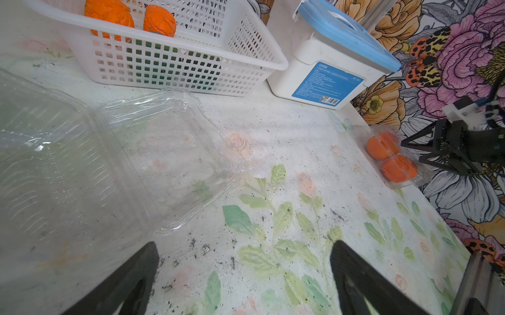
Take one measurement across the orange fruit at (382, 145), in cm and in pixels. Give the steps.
Physical size ≈ 5.8 cm
Opposite edges: (378, 135), (388, 156)
Size in pixels = √((388 − 378)² + (156 − 135)²) = 23 px
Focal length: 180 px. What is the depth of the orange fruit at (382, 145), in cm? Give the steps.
Depth = focal length × physical size ÷ size in pixels = 180 × 5.8 ÷ 23 = 45.4 cm
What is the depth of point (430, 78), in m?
0.544
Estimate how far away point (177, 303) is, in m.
0.171
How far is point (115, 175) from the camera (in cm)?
20.6
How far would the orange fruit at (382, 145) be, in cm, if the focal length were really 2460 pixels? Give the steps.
Depth = focal length × physical size ÷ size in pixels = 2460 × 5.8 ÷ 23 = 620.3 cm
